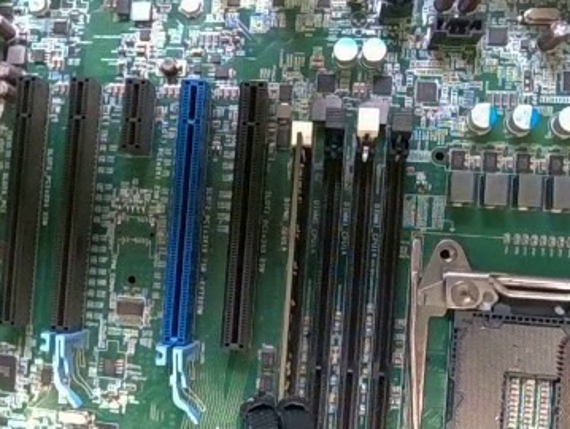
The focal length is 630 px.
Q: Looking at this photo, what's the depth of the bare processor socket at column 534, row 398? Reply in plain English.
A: Its depth is about 20.3 centimetres.
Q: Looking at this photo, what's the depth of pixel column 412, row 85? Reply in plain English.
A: Its depth is about 21.7 centimetres.
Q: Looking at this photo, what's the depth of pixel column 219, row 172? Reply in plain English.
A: Its depth is about 21.8 centimetres.
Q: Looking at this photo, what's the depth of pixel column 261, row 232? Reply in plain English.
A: Its depth is about 21.5 centimetres.
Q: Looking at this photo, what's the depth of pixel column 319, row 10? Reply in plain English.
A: Its depth is about 22.2 centimetres.
